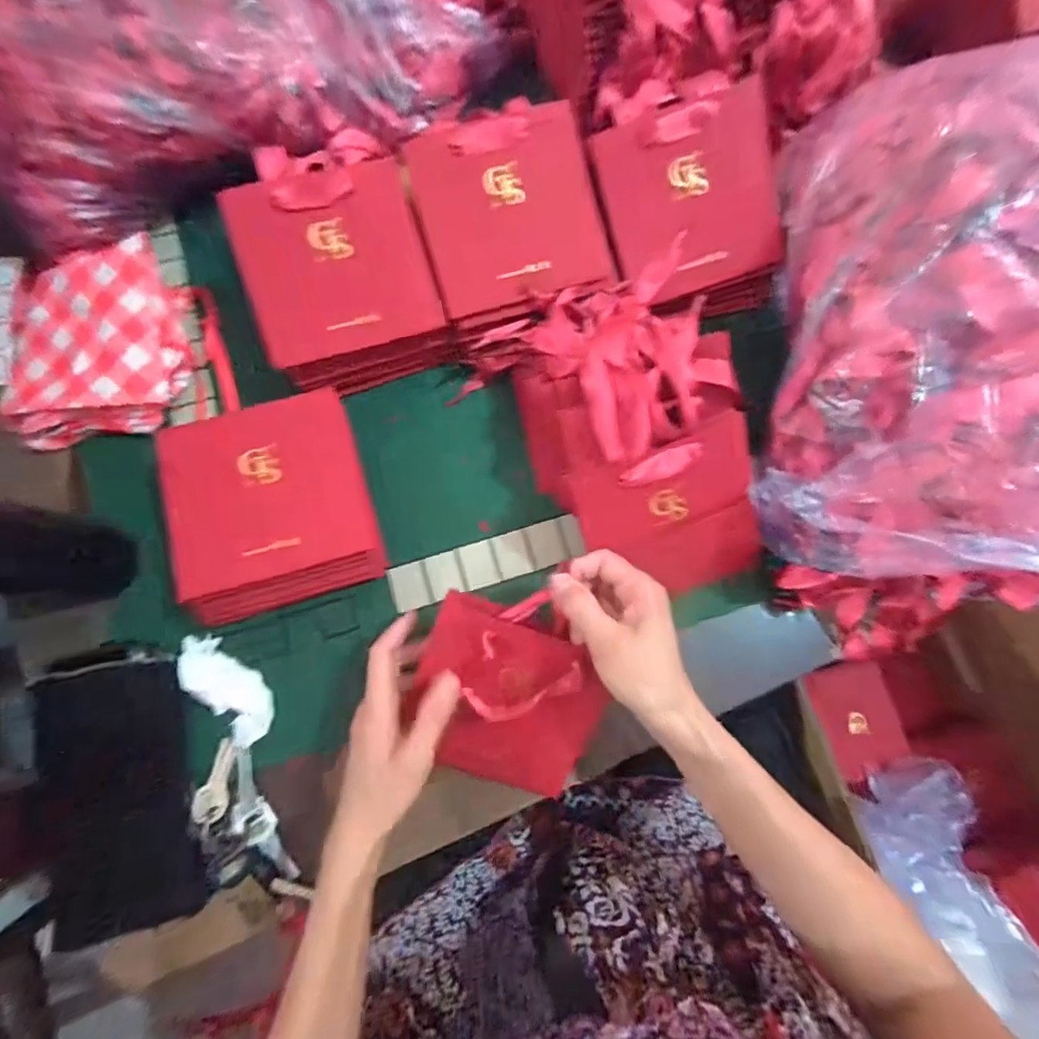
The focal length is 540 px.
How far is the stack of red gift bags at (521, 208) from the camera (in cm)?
45.1
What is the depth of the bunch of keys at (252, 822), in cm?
41.1
